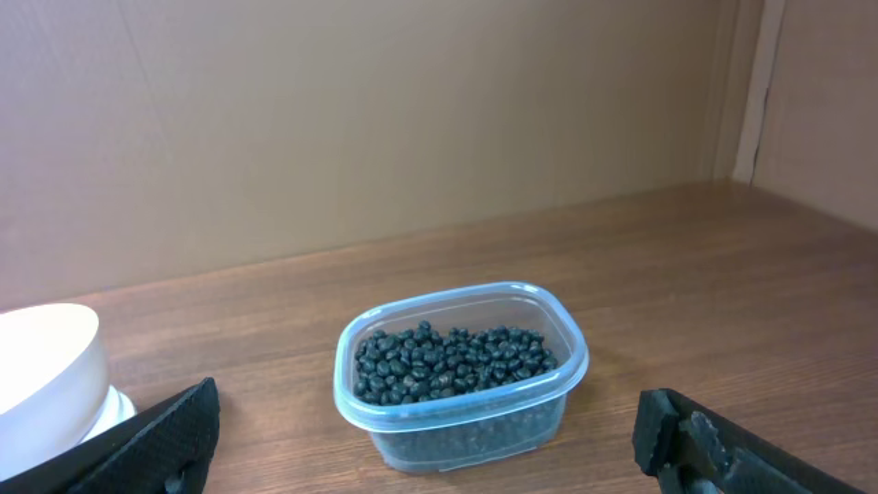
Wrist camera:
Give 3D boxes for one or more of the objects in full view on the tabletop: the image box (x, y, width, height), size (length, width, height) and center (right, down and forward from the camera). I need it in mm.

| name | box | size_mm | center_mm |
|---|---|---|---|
| clear plastic container | [333, 283, 256, 190] | [156, 116, 73] | [16, 95, 308] |

